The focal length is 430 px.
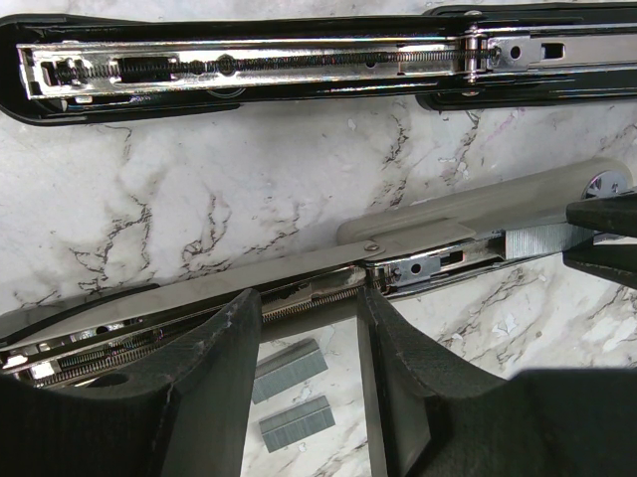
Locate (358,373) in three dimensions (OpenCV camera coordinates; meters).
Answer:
(0.020, 0.065, 0.206)

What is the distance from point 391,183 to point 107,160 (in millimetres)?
107

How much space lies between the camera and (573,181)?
0.192 m

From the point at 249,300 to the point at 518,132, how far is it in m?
0.141

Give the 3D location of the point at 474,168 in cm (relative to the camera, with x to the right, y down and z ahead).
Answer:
(6.9, -3.1, 18.8)

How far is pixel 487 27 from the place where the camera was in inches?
5.58

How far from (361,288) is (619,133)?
0.527 ft

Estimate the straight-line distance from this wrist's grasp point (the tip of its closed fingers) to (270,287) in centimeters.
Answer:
1.5

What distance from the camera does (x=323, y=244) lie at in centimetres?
18.0

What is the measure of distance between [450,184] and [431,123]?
2.8cm

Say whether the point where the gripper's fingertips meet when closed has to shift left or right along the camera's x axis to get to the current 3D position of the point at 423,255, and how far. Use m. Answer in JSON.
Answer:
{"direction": "right", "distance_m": 0.042}

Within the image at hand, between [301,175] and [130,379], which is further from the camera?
[301,175]

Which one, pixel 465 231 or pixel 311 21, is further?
pixel 465 231

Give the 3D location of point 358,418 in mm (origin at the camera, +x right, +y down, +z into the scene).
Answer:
(20, 91, 215)

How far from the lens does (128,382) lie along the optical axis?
71 millimetres

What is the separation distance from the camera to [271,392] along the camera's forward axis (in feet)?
0.609

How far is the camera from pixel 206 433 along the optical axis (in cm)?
8.1

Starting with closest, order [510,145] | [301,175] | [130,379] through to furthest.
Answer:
1. [130,379]
2. [301,175]
3. [510,145]

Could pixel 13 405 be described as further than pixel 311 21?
No

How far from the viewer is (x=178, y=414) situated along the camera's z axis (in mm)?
65

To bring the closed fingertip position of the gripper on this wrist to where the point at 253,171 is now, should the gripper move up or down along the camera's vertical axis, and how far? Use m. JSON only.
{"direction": "up", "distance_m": 0.046}

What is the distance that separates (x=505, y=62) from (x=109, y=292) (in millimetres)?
164

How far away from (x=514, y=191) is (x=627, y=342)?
0.152m

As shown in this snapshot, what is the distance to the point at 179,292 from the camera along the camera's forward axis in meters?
0.149

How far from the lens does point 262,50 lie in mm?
126

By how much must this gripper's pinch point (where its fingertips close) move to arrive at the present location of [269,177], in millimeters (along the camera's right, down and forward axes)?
(-16, -44, 15)

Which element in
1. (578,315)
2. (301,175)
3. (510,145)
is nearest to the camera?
(301,175)
